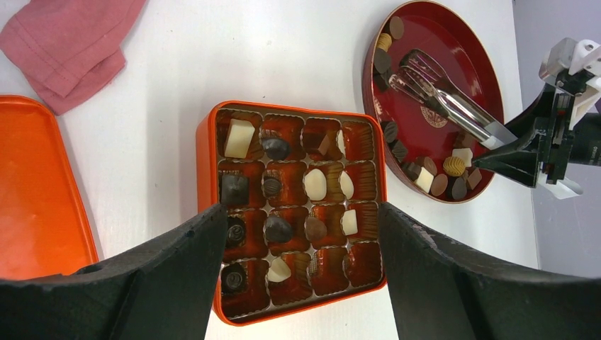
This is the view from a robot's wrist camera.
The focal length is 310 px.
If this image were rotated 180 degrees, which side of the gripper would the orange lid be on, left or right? right
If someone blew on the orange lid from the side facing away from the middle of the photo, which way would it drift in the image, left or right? right
